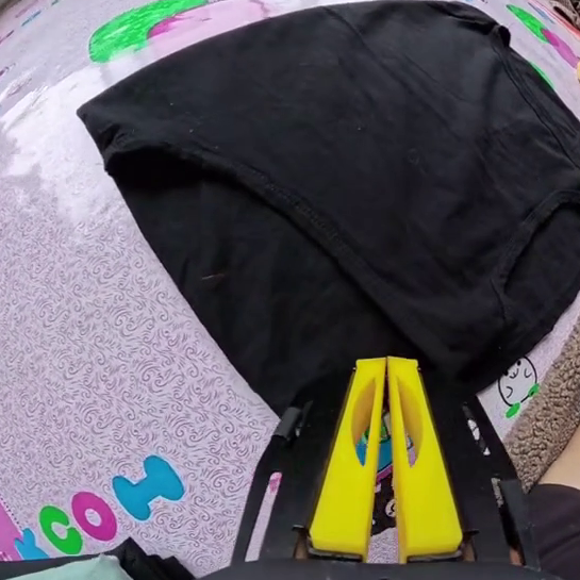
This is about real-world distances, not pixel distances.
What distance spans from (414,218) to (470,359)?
0.104 m

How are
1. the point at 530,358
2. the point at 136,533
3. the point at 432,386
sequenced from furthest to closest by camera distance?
the point at 530,358, the point at 136,533, the point at 432,386

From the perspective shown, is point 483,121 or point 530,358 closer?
point 530,358

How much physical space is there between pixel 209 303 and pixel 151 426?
0.253 ft

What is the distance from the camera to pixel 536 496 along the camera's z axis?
119 mm

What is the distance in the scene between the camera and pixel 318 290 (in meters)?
0.176

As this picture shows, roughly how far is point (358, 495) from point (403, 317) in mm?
132

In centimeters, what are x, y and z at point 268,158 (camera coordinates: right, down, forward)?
(-1.7, -8.5, 19.2)

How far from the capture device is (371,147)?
201mm

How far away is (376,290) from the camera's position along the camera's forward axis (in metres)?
0.177

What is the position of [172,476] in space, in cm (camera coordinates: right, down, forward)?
(-7.5, 10.1, 14.9)

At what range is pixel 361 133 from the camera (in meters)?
0.203

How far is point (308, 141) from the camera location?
0.198 m

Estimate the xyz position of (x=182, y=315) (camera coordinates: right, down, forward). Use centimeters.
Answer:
(-6.2, 1.2, 17.2)

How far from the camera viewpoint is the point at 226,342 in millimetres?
165

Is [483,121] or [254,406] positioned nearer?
[254,406]

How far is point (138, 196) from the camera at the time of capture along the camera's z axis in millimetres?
183

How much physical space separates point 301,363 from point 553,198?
0.937ft

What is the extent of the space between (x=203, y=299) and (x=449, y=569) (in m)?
0.164

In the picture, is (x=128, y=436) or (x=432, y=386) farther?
(x=128, y=436)

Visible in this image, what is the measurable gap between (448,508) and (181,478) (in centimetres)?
15.5

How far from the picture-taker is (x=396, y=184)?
7.70 inches

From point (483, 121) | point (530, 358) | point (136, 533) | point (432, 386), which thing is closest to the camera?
point (432, 386)
